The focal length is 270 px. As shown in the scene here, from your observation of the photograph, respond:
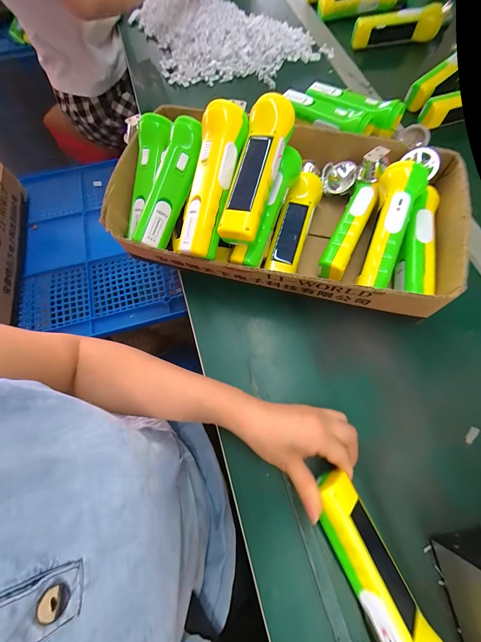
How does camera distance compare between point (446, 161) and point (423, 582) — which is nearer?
point (423, 582)

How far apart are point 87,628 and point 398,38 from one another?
94.2 centimetres

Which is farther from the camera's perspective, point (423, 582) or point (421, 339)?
point (421, 339)

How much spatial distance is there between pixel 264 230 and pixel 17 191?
0.69 m

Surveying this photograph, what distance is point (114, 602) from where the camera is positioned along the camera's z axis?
0.15 m

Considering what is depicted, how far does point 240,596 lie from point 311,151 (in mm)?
652

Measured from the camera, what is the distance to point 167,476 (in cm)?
24.5

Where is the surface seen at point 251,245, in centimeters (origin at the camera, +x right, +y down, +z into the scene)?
(1.3, -8.5, 30.5)

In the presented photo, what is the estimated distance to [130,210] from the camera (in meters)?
0.36

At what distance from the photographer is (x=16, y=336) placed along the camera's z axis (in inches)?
9.73

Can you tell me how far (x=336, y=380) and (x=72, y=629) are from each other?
30.6cm

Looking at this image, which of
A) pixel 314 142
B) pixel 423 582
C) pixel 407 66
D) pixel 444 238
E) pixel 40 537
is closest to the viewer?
pixel 40 537

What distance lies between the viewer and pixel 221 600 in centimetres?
34.2

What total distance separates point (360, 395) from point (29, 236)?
0.80 metres

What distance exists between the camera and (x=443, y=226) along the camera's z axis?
0.33 m

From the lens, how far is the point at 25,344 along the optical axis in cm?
25.0

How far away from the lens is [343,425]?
275 mm

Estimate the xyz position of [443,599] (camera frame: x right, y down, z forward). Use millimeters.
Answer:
(191, 262, 254)

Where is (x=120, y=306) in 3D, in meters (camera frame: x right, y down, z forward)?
(-0.263, -0.033, 0.592)

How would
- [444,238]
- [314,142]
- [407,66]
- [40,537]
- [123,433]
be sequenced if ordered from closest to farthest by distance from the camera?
[40,537] → [123,433] → [444,238] → [314,142] → [407,66]

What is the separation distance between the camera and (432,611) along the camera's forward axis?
25.5cm

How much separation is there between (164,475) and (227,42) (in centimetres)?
76.4

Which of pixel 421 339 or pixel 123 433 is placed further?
pixel 421 339
